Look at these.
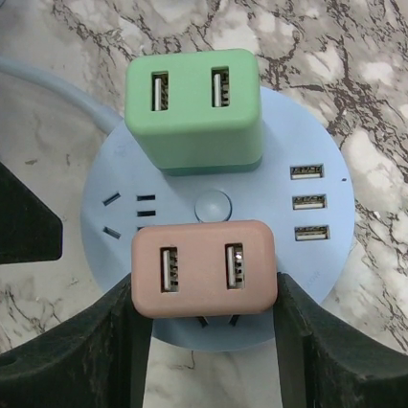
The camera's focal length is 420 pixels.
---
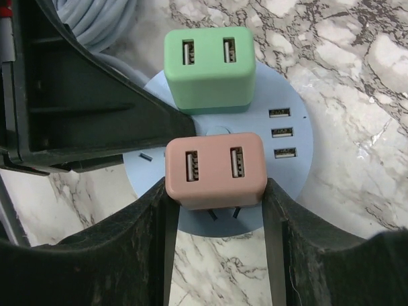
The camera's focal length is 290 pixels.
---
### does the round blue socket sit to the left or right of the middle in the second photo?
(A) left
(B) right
(B) right

